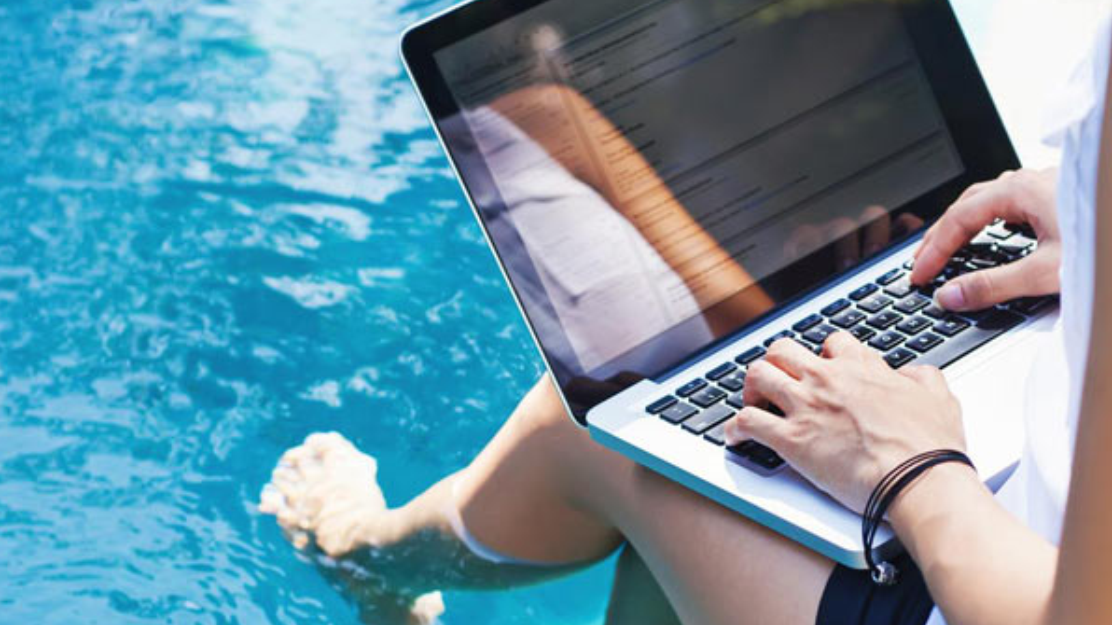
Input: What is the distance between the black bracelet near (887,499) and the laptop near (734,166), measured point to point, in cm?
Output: Roughly 27.6 centimetres.
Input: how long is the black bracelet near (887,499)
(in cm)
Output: Roughly 6.0 centimetres.
